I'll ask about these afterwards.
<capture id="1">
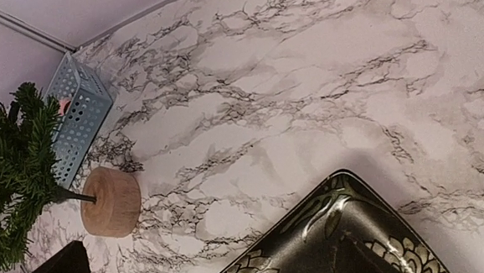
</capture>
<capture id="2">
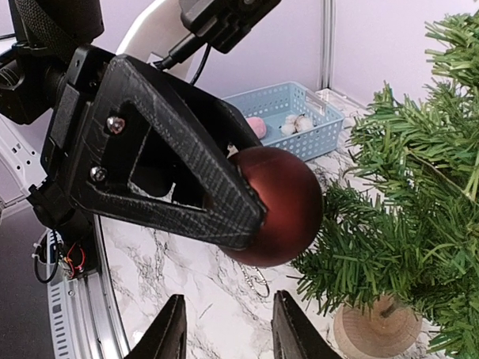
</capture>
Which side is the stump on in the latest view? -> Right.
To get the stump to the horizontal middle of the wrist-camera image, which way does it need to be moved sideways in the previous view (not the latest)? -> Right.
